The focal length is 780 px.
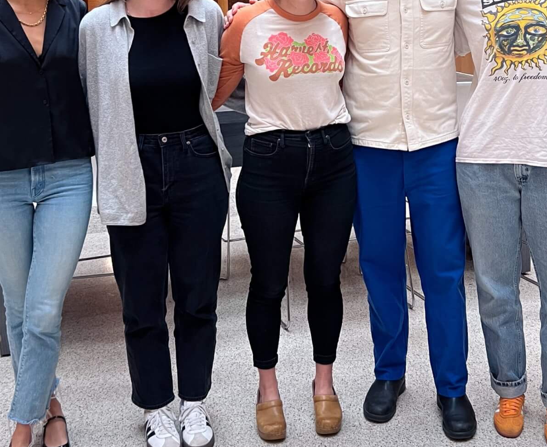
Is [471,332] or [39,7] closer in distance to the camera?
[39,7]

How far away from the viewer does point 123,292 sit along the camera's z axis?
2.51 metres

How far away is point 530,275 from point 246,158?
2.23 meters

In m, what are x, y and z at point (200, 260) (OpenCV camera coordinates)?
(-0.23, 0.12, 2.50)

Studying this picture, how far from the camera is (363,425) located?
2691 millimetres

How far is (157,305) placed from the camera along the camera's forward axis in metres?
2.54

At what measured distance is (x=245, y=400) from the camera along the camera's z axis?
2.93 m

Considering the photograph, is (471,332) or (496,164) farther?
(471,332)

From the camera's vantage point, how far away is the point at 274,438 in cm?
262

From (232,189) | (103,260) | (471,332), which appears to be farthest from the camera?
(232,189)

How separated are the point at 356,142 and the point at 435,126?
266 millimetres

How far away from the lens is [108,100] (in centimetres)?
230

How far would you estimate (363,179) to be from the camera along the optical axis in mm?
2562

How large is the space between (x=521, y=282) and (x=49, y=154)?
2633 mm

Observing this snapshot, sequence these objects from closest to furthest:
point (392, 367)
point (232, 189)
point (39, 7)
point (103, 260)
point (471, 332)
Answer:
point (39, 7), point (392, 367), point (471, 332), point (103, 260), point (232, 189)

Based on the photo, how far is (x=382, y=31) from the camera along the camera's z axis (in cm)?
244

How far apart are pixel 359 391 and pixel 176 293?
2.75 feet

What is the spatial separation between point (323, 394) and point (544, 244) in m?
0.92

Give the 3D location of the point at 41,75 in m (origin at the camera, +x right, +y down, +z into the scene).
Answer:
(-0.67, -0.43, 2.28)

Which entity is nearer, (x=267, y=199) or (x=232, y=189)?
(x=267, y=199)

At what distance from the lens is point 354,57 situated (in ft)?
8.27

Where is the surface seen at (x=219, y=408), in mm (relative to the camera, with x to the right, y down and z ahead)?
(-193, 666, 2881)

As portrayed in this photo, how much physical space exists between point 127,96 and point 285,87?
18.8 inches
